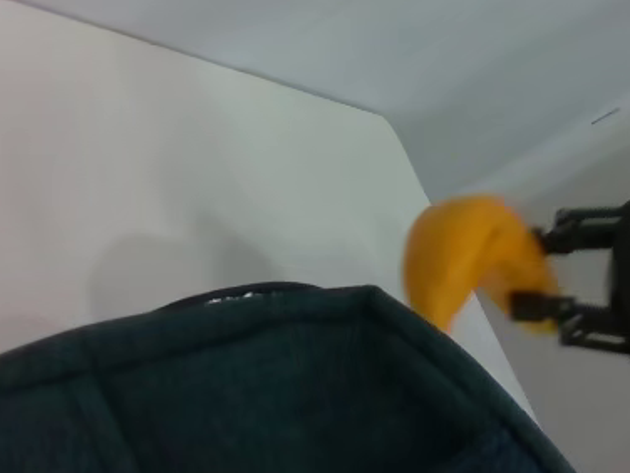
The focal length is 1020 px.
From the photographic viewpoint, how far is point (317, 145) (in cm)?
73.3

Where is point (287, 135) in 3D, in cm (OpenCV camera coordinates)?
(-1.9, -6.9, 69.5)

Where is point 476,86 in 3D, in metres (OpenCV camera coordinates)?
(0.146, -0.136, 0.912)

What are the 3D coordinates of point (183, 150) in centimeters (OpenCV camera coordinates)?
(-7.2, -4.8, 56.5)

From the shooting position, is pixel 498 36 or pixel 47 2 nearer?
pixel 47 2

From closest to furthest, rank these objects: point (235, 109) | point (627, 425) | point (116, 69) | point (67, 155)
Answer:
point (67, 155) → point (116, 69) → point (235, 109) → point (627, 425)

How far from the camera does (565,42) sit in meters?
0.89

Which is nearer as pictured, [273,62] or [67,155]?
[67,155]

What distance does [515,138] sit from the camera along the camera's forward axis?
3.742ft

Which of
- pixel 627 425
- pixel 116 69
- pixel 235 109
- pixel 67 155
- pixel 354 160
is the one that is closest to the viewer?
pixel 67 155

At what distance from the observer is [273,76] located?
708 millimetres

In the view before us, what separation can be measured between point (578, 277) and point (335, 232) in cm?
88.6

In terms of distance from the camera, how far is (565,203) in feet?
4.89

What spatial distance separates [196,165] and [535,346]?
3.449 ft

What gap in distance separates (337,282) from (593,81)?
0.52 metres

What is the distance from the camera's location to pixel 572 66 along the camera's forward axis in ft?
3.17

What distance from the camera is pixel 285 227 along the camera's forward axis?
0.63 m

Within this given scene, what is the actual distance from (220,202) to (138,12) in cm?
11.2

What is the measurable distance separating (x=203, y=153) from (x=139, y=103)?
0.05 metres

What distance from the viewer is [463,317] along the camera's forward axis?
0.83 meters

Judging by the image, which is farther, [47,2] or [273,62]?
[273,62]

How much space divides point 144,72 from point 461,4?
25.8cm

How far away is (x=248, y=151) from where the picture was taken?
0.63 metres
